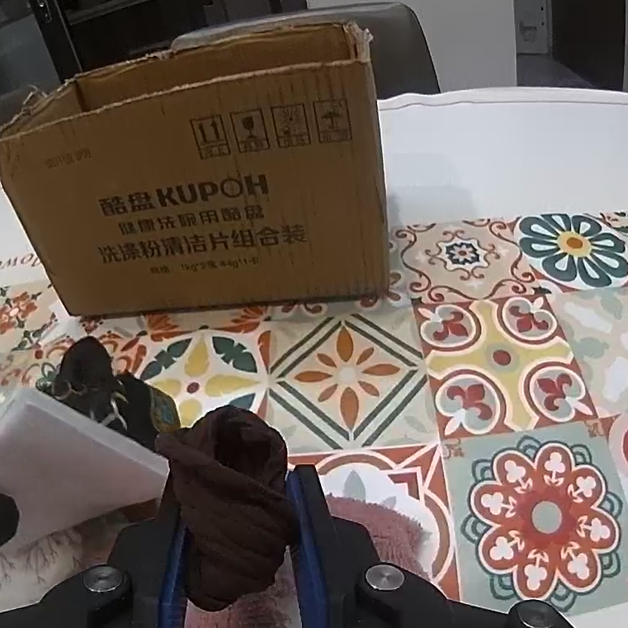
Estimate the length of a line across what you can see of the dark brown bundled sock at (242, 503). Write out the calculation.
Physical size ≈ 2.2 cm
Edges: (181, 517), (284, 494)
Size in the image = √((284 − 181)² + (517 − 494)²) = 106 px
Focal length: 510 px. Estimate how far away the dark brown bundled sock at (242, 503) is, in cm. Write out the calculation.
Distance = focal length × physical size / size in the image = 510 × 2.2 / 106 = 10.6 cm
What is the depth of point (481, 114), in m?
0.480
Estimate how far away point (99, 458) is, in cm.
15.9
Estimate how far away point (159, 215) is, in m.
0.290
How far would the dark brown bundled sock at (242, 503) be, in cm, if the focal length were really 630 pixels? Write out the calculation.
Distance = focal length × physical size / size in the image = 630 × 2.2 / 106 = 13.1 cm
